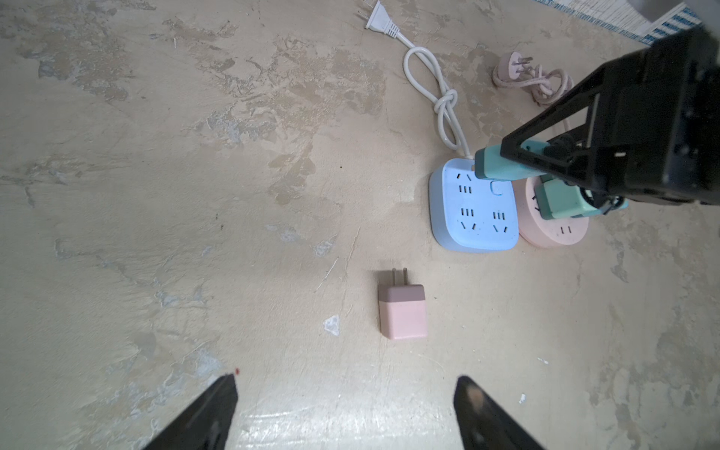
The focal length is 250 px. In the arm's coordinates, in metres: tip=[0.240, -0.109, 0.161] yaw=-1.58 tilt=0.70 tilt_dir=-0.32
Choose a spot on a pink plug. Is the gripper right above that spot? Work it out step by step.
Pink plug: at (403, 311)
Spot straight below the gripper: (303, 307)
Offset right in the picture ≈ 0.090 m
Offset up in the picture ≈ -0.004 m
Picture right, in the arm's axes = (cos(yaw), sin(yaw)) = (cos(-1.58), sin(-1.58)) = (-0.009, -1.000)
Picture up, in the arm's axes = (-sin(yaw), cos(yaw)) = (1.000, -0.009)
Move = offset right × picture right + offset up × picture up = 0.090 × (-0.009, -1.000) + (-0.004) × (1.000, -0.009) = (-0.005, -0.090) m
Target = tip + move = (0.240, -0.109) + (-0.005, -0.090) = (0.235, -0.199) m
Distance to move = √((-0.005)² + (-0.090)²) = 0.090 m
Lined up (within 0.02 m)? 0.090 ≥ 0.02, so no
